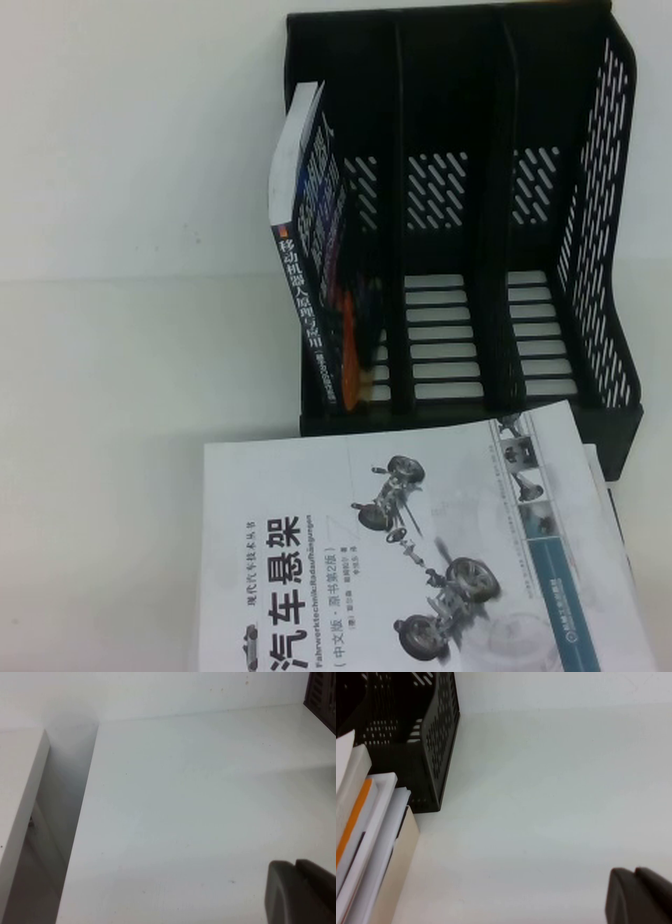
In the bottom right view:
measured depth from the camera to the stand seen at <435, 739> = 39.1 centimeters
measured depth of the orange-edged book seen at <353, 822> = 26.8 centimeters
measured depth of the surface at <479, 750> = 48.6 centimeters
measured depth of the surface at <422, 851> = 33.8 centimeters
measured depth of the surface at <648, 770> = 42.7 centimeters
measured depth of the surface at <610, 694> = 57.1 centimeters
